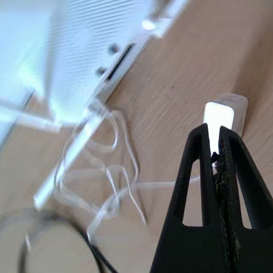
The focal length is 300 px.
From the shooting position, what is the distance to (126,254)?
403 millimetres

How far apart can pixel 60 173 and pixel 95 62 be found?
17.3cm

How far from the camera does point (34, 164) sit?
0.497 metres

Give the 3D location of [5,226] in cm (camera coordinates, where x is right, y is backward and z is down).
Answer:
(-21.4, -53.9, 15.0)

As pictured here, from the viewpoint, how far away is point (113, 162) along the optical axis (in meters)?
0.411

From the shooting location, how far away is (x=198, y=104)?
13.27 inches

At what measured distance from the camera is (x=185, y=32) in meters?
0.350

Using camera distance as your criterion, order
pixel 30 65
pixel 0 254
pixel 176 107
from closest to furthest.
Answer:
pixel 176 107, pixel 30 65, pixel 0 254

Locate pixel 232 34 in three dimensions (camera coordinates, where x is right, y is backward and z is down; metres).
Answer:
(0.104, -0.318, -0.110)

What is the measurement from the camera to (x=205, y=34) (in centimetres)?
33.7

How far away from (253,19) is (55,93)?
268mm

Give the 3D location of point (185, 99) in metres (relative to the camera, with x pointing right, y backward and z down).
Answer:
(0.058, -0.348, -0.042)

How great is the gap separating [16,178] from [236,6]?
41.4 centimetres

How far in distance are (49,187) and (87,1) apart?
0.873 ft

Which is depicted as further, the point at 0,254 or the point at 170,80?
the point at 0,254

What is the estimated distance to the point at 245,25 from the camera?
0.310 meters

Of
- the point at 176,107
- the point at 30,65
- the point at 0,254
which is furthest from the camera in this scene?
the point at 0,254

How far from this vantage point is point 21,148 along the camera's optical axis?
0.512 metres

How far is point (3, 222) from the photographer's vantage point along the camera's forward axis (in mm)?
542

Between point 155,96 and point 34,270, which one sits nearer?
point 155,96

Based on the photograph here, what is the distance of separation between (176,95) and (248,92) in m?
0.086

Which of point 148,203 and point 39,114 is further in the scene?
point 39,114

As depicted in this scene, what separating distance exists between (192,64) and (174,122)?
69 millimetres
